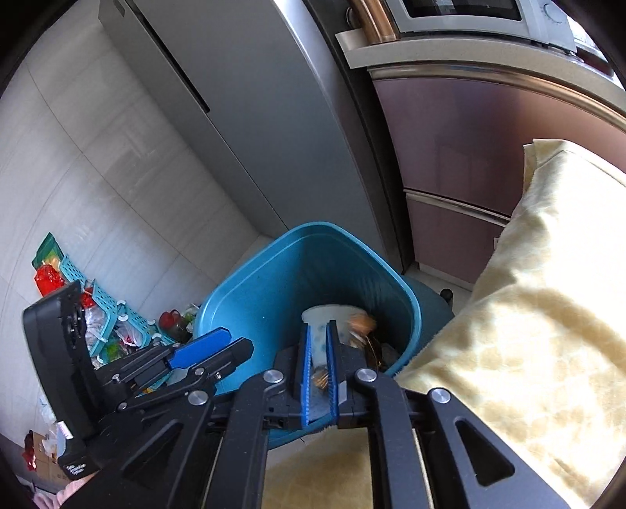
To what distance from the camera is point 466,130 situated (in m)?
0.315

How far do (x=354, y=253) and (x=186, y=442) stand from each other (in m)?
0.204

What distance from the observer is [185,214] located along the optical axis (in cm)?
108.4

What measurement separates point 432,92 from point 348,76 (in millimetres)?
173

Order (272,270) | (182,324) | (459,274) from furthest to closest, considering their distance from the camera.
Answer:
(182,324) → (459,274) → (272,270)

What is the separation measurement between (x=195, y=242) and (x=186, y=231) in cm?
8.5

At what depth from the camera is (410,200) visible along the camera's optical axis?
22.55 inches

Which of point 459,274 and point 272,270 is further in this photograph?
point 459,274

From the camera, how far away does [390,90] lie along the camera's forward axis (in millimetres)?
348

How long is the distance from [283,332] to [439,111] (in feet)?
1.539

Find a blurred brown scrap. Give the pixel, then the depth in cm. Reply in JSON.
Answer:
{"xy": [361, 322], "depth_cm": 27.9}

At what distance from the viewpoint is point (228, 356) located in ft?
0.501

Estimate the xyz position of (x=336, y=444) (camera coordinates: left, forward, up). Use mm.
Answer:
(-10, 90, -80)

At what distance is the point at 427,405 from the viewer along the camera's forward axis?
63mm

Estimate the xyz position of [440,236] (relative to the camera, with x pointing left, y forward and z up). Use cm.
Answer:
(-34.8, 59.8, 9.7)

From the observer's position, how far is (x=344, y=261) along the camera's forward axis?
0.254 metres

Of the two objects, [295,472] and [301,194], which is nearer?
[295,472]

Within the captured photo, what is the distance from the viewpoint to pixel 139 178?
0.850m
